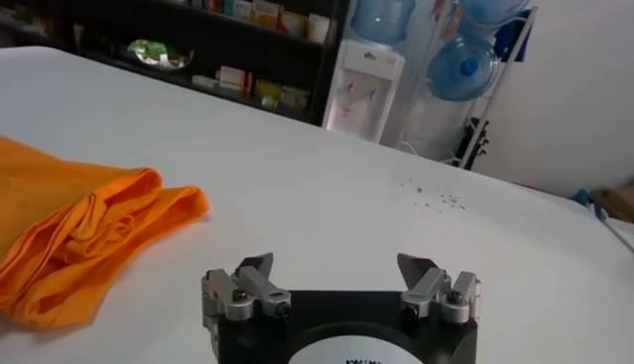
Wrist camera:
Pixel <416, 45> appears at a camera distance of 1586 mm.
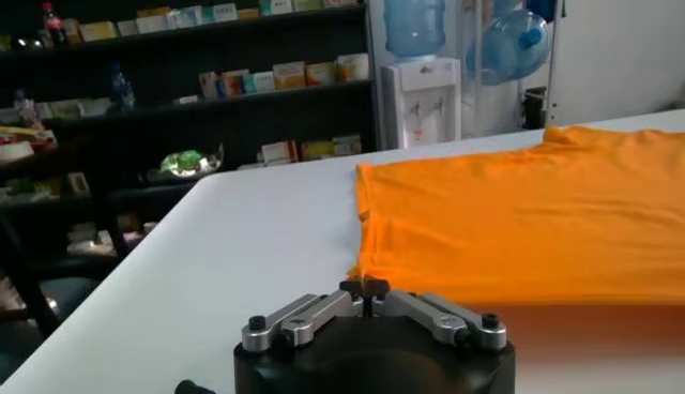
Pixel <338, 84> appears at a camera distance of 1606 mm.
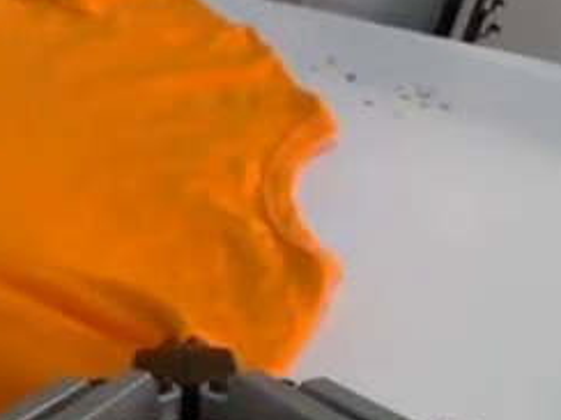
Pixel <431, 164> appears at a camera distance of 497 mm.
